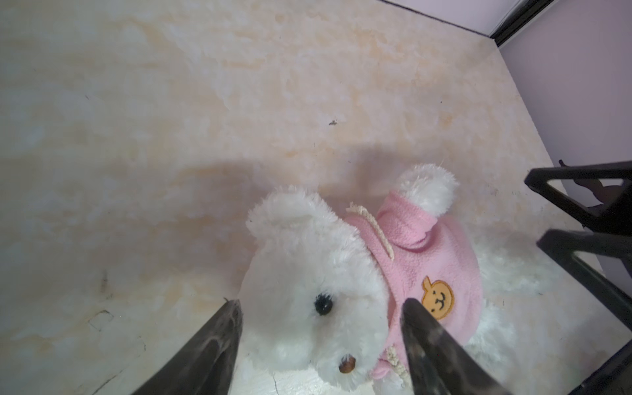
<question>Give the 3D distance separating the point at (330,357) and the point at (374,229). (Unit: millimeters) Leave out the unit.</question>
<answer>97</answer>
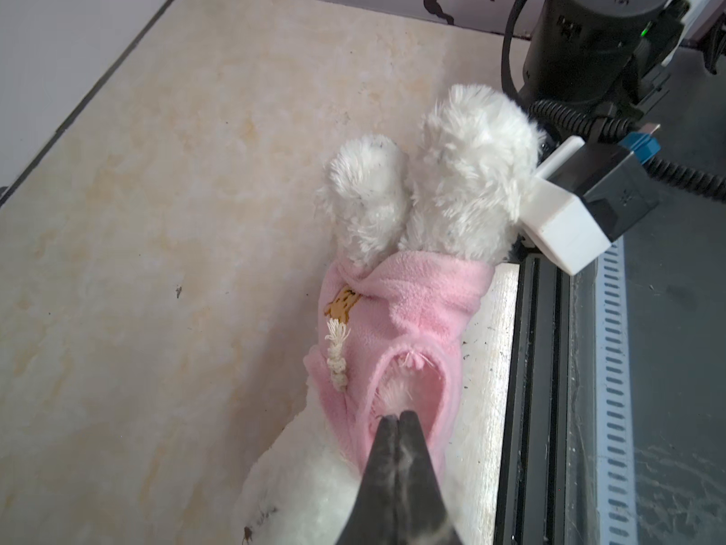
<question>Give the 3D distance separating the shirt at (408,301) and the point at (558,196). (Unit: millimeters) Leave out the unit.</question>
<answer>78</answer>
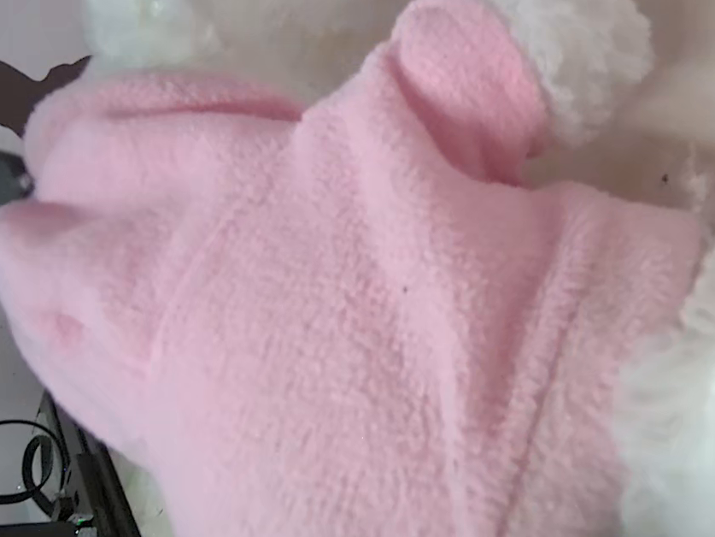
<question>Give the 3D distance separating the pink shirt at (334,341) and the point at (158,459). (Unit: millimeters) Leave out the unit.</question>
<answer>47</answer>
